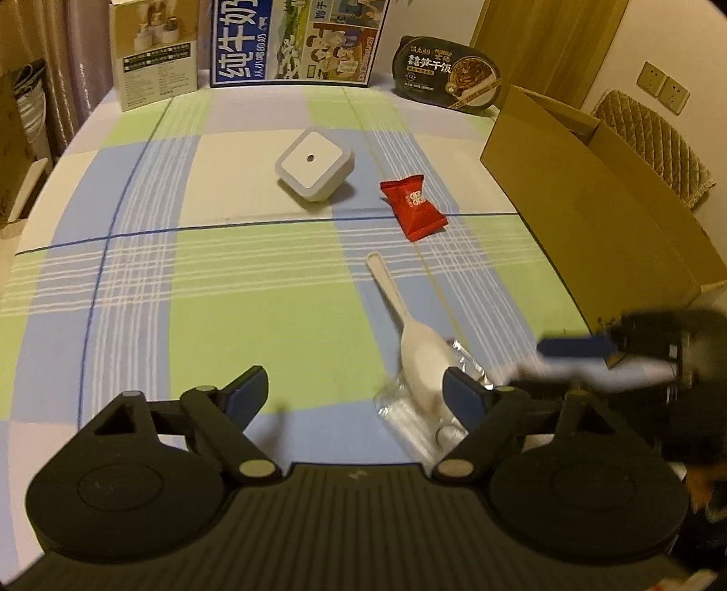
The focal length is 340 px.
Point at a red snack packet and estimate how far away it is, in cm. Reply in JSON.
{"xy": [413, 209], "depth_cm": 31.7}
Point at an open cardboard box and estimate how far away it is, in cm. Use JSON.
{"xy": [590, 200], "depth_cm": 27.0}
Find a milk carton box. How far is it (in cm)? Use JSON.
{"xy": [296, 41], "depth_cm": 43.0}
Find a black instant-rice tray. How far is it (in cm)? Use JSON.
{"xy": [449, 75], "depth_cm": 50.7}
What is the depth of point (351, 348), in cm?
23.5
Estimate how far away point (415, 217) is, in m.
0.317
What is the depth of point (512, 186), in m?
0.388
